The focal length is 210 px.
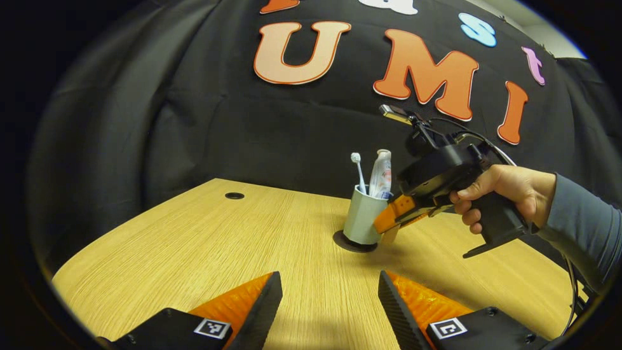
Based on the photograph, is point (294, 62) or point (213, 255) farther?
point (294, 62)

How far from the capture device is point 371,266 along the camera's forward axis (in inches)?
11.58

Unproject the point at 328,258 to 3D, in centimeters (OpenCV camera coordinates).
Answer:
(2.8, 15.7, 31.4)

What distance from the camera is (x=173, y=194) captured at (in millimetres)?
578

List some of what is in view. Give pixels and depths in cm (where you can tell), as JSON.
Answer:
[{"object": "white toothbrush", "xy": [356, 160]}, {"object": "wooden table", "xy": [210, 246], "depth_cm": 29.0}, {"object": "dark round coaster", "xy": [356, 247], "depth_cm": 35.5}, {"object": "pale blue cup", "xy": [361, 216], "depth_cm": 33.2}, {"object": "grey sleeve", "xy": [588, 230]}]

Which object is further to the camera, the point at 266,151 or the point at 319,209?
the point at 266,151

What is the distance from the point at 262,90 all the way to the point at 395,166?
510mm

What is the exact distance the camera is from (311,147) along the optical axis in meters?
0.622

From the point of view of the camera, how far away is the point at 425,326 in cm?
5.8

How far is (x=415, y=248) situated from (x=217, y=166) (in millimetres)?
663

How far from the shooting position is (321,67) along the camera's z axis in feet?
1.814

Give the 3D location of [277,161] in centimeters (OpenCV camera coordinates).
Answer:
(-10.8, -4.8, 64.5)

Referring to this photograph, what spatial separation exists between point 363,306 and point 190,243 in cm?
29.1

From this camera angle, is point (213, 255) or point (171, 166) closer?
point (213, 255)

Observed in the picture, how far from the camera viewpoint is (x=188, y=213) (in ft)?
1.275

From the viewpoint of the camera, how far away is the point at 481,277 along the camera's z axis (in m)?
0.239

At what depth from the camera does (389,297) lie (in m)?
0.101

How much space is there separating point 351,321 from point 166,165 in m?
0.682
